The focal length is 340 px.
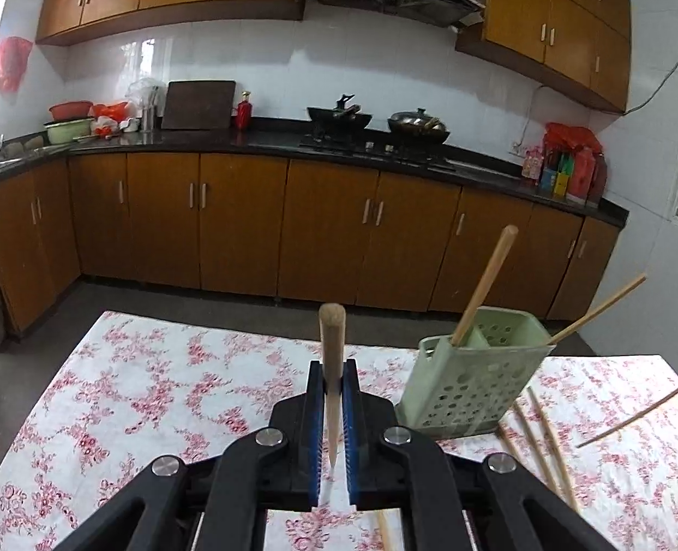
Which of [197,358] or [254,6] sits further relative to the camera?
[254,6]

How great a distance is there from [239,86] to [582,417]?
201.0 centimetres

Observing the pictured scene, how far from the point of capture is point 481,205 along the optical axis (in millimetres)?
1426

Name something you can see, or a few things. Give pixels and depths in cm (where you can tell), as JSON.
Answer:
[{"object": "floral tablecloth", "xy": [160, 384], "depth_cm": 33.8}, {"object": "pale green perforated utensil holder", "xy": [471, 374], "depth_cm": 28.4}, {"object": "wooden chopstick", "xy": [333, 335]}]

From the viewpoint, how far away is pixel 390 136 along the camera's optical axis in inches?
65.72

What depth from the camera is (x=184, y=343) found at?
0.406 meters

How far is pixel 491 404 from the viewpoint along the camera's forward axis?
12.64 inches

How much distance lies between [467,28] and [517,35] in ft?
0.976

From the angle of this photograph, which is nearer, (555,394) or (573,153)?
(555,394)

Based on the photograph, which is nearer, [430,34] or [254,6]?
[254,6]

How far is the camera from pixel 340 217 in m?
1.429

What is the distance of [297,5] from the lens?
1.218m

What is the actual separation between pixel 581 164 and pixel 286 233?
1.730 m

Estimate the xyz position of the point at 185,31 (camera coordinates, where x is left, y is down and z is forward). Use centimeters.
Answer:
(88.2, -143.6, 142.7)

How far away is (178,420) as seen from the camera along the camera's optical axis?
30.2cm

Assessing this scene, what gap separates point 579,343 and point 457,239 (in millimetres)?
1158

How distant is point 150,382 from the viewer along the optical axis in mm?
337

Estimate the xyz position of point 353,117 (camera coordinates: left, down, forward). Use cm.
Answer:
(-6.7, -70.2, 137.6)
